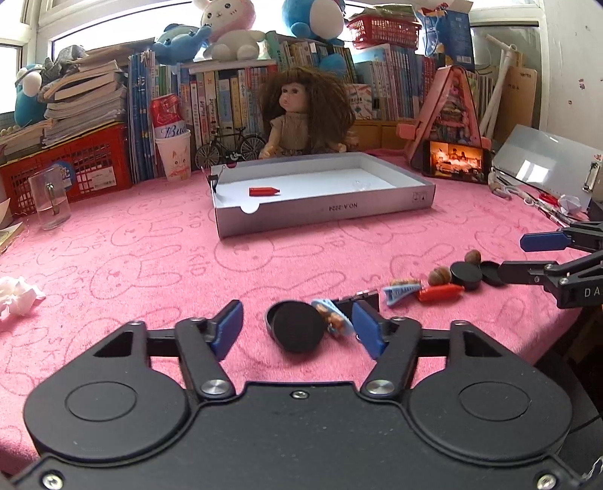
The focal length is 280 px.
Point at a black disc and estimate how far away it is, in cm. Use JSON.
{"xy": [466, 274], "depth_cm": 22.1}
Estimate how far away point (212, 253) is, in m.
0.28
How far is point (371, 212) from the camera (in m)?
0.35
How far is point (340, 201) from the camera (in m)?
0.33
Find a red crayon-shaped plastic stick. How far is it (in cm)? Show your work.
Position in the image: (254, 191)
Edge pixels: (249, 191), (279, 191)
Span in pixels = 279 - 249 = 30 px
True span ~ 4.6 cm
Depth = focal length * true span / span in pixels = 280 * 4.6 / 30 = 42.9 cm
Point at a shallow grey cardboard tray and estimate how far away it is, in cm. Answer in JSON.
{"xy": [384, 189], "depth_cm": 34.3}
